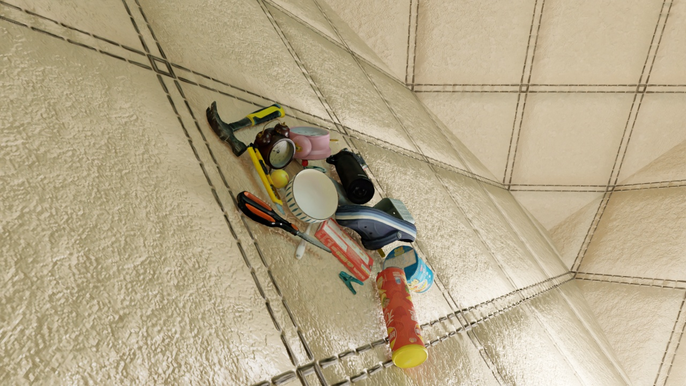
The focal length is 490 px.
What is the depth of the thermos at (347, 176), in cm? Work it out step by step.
Edges: (339, 151), (368, 201)
True span across the line of sight ≈ 15.1 cm
Span in pixels = √((368 − 339)² + (201 − 151)²) = 58 px
Depth = focal length × true span / span in pixels = 490 × 15.1 / 58 = 127.6 cm
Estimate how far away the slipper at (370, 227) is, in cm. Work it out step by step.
Edges: (337, 207), (415, 240)
True span across the line of sight ≈ 20.0 cm
Span in pixels = √((415 − 337)² + (240 − 207)²) = 85 px
Depth = focal length × true span / span in pixels = 490 × 20.0 / 85 = 115.3 cm
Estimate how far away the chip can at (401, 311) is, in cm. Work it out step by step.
Edges: (391, 267), (412, 367)
True span across the line of sight ≈ 21.7 cm
Span in pixels = √((412 − 391)² + (367 − 267)²) = 102 px
Depth = focal length × true span / span in pixels = 490 × 21.7 / 102 = 104.2 cm
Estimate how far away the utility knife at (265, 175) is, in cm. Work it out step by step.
Edges: (250, 144), (283, 214)
True span across the line of sight ≈ 15.8 cm
Span in pixels = √((283 − 250)² + (214 − 144)²) = 77 px
Depth = focal length × true span / span in pixels = 490 × 15.8 / 77 = 100.5 cm
